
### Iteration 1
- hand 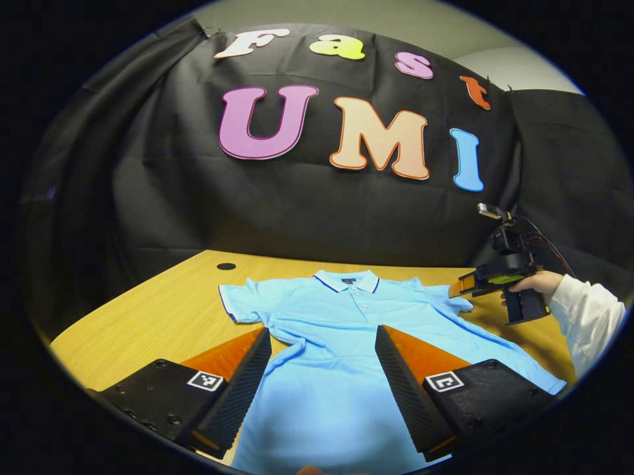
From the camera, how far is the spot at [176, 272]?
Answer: About 415 mm.
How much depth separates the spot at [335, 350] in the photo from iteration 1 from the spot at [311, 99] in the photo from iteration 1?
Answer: About 308 mm.
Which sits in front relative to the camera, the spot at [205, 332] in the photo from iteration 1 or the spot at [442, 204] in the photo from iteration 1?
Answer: The spot at [205, 332] in the photo from iteration 1.

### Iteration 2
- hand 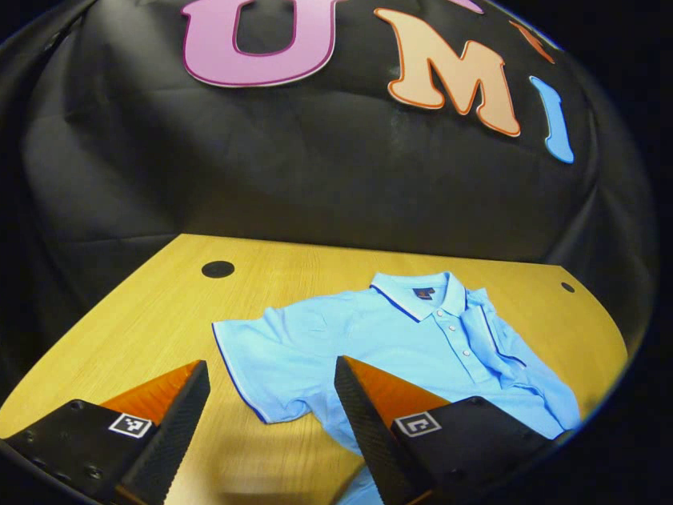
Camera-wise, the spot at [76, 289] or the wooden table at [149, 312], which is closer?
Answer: The wooden table at [149, 312].
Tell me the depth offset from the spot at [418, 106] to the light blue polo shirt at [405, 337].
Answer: About -86 mm.
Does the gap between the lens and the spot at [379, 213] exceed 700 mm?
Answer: No.

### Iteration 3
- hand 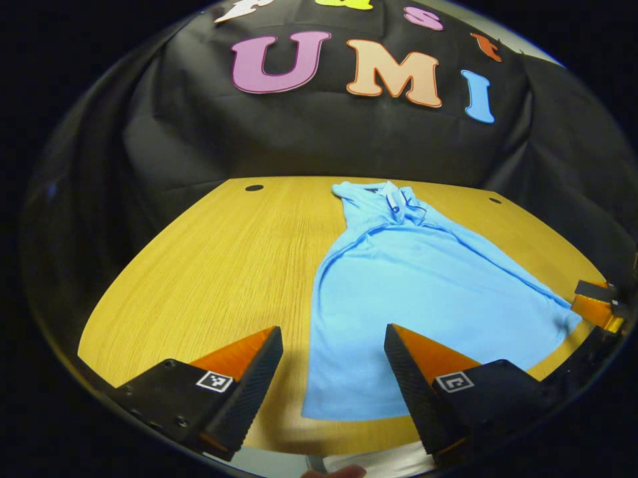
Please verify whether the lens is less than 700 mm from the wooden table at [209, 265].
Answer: Yes.
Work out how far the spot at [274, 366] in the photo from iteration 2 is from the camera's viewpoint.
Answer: About 210 mm.

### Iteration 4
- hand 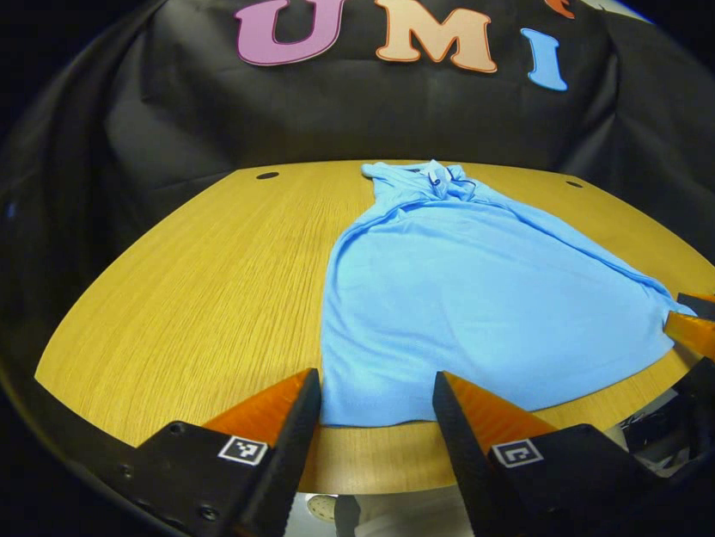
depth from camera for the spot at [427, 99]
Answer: About 563 mm.
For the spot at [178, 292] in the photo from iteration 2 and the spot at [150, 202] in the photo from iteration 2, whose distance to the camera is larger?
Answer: The spot at [150, 202] in the photo from iteration 2.
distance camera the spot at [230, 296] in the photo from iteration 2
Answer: About 297 mm.
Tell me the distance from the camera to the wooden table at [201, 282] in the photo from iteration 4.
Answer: About 240 mm.
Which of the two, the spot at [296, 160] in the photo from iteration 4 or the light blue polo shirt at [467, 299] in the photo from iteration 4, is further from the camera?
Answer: The spot at [296, 160] in the photo from iteration 4.
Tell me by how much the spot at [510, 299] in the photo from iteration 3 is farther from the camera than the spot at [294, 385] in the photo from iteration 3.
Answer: About 58 mm.
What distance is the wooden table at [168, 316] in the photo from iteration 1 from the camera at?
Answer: About 249 mm.
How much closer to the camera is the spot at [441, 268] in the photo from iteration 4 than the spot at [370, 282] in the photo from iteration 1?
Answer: 249 mm.
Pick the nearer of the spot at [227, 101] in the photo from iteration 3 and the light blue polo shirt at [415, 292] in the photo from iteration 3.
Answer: The light blue polo shirt at [415, 292] in the photo from iteration 3.
